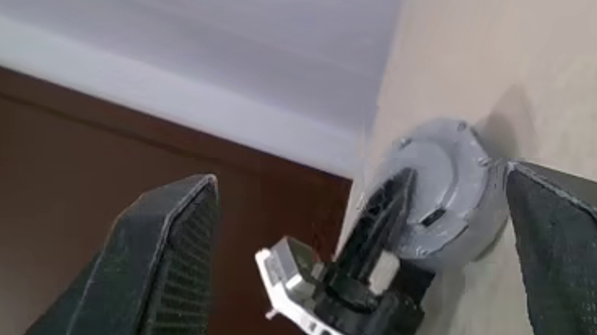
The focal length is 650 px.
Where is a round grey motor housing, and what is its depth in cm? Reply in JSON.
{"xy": [459, 213], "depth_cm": 33.6}
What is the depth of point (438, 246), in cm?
34.3
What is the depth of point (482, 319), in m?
0.325
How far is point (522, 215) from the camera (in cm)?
9.9
